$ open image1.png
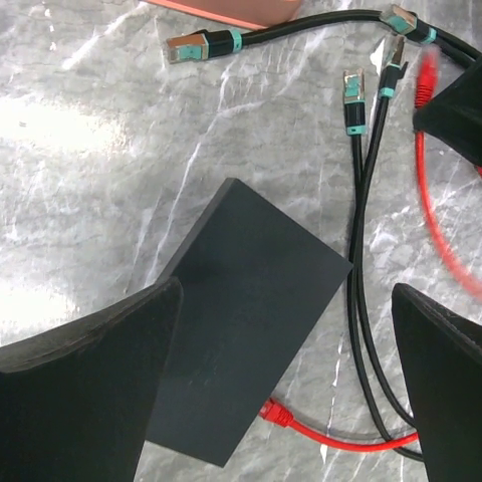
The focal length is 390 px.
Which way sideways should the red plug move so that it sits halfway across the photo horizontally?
left

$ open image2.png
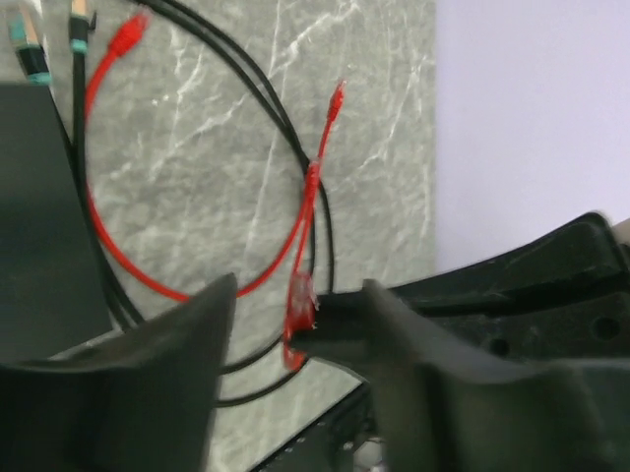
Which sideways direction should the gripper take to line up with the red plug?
left

